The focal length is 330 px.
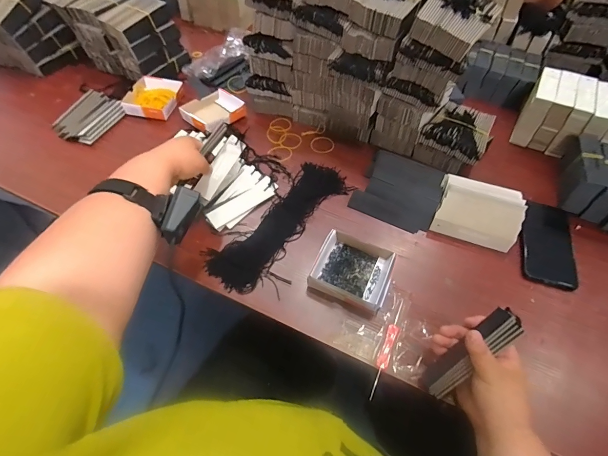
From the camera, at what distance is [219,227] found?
56.9cm

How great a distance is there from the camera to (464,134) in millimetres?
614

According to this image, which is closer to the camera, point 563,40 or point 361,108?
point 361,108

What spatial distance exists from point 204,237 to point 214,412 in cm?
29.7

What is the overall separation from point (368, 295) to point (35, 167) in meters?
0.721

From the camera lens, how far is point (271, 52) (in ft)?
2.185

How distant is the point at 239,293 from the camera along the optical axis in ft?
1.656

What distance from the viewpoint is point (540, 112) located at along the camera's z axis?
2.090 ft

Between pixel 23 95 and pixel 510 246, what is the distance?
42.63 inches

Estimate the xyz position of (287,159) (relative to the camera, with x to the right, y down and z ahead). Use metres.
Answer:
(-0.035, -0.141, 0.684)

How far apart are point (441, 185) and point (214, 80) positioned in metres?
0.600

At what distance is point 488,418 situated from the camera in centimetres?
37.0

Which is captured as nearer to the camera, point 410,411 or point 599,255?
point 410,411

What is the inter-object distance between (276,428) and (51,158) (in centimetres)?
71.1

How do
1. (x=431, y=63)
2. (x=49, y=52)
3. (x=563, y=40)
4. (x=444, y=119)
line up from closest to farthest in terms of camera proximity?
(x=431, y=63)
(x=444, y=119)
(x=563, y=40)
(x=49, y=52)

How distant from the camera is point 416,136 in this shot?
2.079 ft

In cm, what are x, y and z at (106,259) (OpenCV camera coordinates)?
(-20.8, 3.3, 34.9)

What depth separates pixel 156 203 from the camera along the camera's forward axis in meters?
0.403

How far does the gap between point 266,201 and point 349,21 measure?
1.105 ft

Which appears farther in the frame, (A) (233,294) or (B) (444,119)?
(B) (444,119)

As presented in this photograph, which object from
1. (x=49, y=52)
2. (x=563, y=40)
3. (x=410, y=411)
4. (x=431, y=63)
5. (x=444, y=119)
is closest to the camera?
(x=410, y=411)

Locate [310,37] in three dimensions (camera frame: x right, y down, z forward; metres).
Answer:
(0.012, -0.352, 0.612)

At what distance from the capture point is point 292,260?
54.6cm
